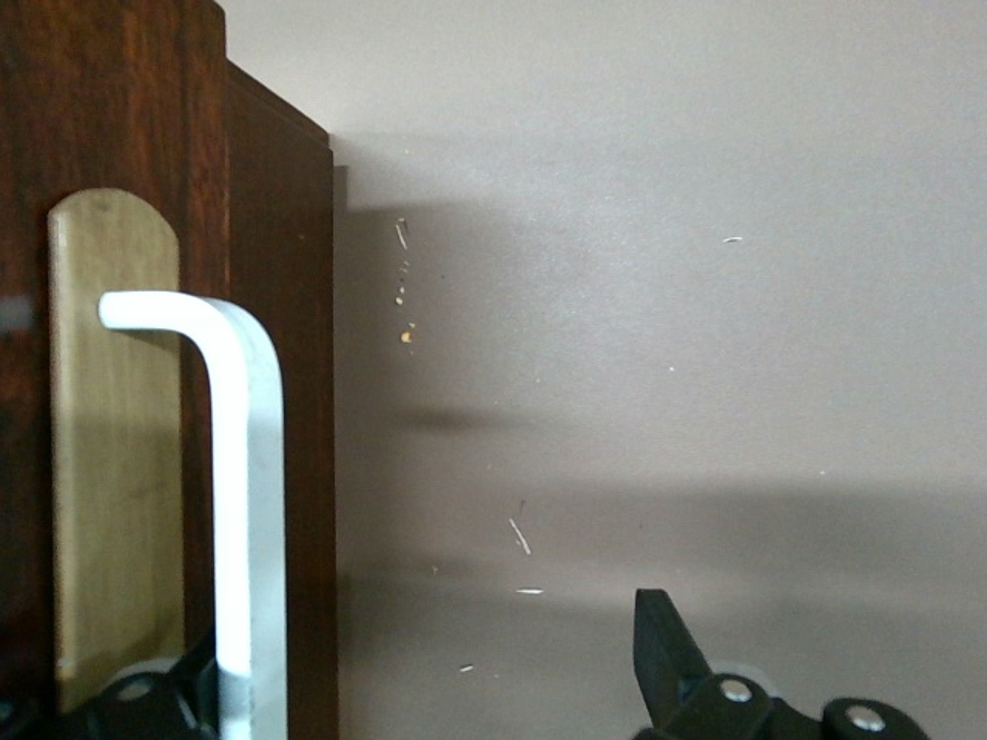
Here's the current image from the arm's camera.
**Question:** I need to line up with the handle at <235, 346>. How far sideways?
Options: left by 4 cm | right by 4 cm
**Answer:** left by 4 cm

**Question:** Guess how far the handle at <235, 346> is from the lens.
Options: 16 cm | 8 cm | 6 cm | 11 cm
**Answer:** 11 cm

